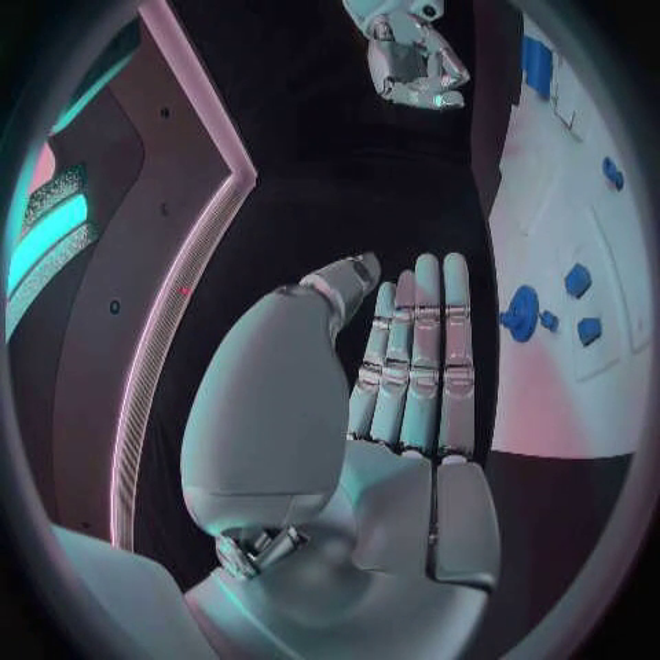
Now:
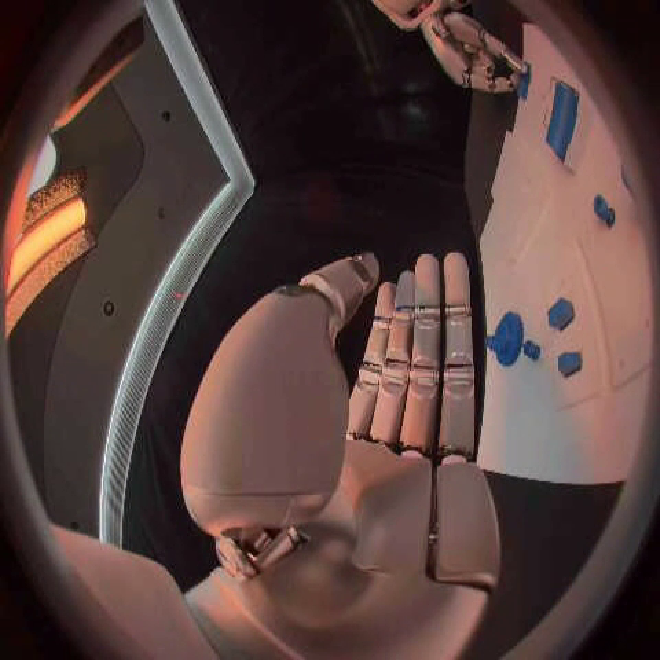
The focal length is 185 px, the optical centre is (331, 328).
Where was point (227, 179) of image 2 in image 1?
[229, 172]
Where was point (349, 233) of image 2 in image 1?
[354, 218]
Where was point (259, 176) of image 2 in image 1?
[260, 167]
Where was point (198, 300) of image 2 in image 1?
[203, 294]
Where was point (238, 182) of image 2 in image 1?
[240, 174]
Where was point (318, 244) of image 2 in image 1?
[322, 231]
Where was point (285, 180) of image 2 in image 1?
[287, 170]
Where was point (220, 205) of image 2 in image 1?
[223, 199]
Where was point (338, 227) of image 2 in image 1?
[343, 213]
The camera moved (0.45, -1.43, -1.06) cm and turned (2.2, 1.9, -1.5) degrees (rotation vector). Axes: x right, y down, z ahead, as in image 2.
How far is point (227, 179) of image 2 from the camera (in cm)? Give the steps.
In image 1: (229, 172)
Lens distortion: too large to triangulate
Depth by eye ≈ 125.1 cm
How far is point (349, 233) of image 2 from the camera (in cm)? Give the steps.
In image 1: (354, 218)
Lens distortion: too large to triangulate
Depth by eye ≈ 85.6 cm
